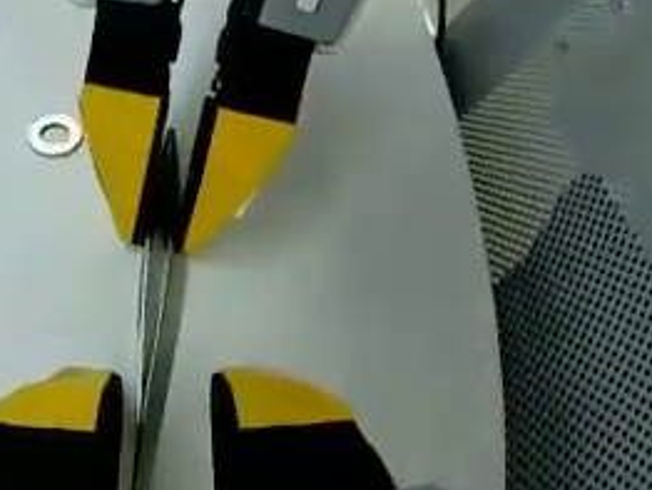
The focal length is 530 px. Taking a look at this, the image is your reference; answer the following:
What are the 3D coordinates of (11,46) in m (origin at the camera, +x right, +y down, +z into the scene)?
(-0.130, -0.082, 0.179)

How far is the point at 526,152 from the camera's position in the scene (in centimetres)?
27.0

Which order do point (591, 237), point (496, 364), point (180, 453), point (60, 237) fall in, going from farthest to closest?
1. point (591, 237)
2. point (496, 364)
3. point (60, 237)
4. point (180, 453)

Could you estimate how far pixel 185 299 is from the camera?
0.477 ft

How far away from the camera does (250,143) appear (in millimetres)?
131

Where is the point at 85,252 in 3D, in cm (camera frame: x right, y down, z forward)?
(-6.9, 0.4, 14.2)

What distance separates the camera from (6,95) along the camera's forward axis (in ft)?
0.536

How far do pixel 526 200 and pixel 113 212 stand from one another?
0.707ft

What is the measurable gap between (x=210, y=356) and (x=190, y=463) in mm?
31

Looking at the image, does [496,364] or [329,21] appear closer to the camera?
[329,21]

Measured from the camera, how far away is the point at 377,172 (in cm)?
20.1

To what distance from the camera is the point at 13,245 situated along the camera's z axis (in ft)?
0.440

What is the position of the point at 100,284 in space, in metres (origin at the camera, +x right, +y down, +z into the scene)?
(-0.062, 0.013, 0.138)

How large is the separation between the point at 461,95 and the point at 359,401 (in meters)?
0.203

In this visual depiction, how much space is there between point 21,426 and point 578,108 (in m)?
0.267

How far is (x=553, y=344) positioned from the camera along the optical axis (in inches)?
8.78

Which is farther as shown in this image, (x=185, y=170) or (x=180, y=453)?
(x=185, y=170)

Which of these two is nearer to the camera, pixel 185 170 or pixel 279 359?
pixel 279 359

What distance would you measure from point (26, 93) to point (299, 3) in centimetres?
11.8

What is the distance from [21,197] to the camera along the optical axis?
0.470ft

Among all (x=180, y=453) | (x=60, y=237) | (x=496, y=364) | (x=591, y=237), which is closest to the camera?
(x=180, y=453)

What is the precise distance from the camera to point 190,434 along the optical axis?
12.5 cm

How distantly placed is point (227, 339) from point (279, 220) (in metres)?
0.047
